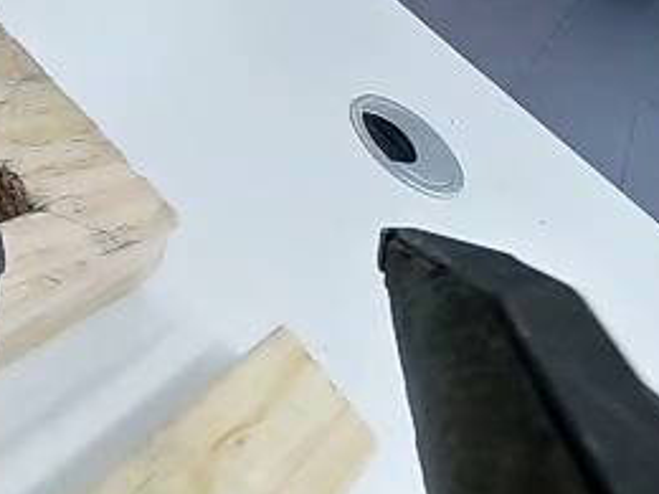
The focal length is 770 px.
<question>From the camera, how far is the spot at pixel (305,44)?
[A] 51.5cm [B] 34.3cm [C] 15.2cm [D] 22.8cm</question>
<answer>[B]</answer>
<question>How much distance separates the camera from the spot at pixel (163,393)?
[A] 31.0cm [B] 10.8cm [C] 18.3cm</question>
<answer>[C]</answer>
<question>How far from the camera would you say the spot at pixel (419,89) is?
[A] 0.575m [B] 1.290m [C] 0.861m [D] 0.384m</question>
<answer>[D]</answer>
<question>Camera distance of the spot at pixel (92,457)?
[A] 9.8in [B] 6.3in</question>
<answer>[B]</answer>
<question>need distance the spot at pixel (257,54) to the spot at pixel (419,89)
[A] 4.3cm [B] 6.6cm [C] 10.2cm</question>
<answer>[C]</answer>
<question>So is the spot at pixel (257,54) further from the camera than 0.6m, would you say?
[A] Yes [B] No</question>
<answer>[B]</answer>
